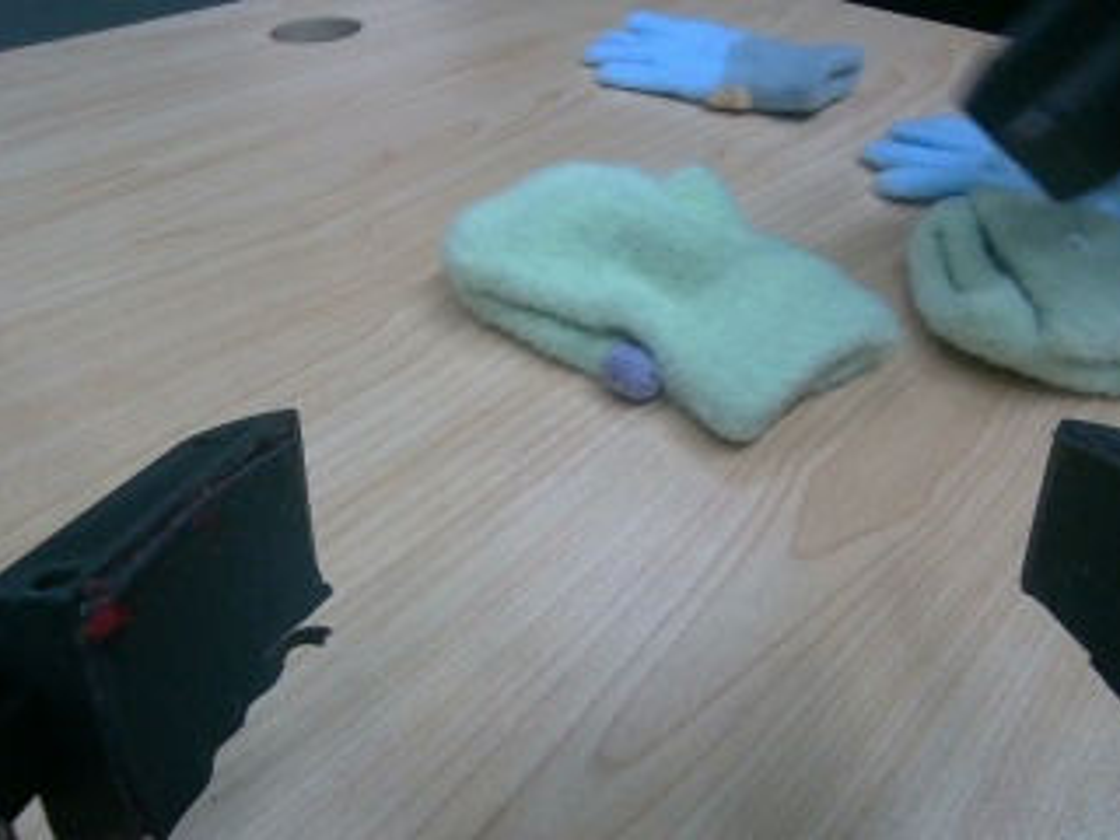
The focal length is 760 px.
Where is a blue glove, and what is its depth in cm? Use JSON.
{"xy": [687, 61], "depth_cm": 34.9}
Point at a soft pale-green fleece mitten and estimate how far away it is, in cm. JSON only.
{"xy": [610, 260], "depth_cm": 20.1}
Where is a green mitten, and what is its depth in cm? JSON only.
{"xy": [1114, 306], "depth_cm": 18.4}
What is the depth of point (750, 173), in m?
0.287
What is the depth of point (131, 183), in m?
0.280
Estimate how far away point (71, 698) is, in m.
0.060
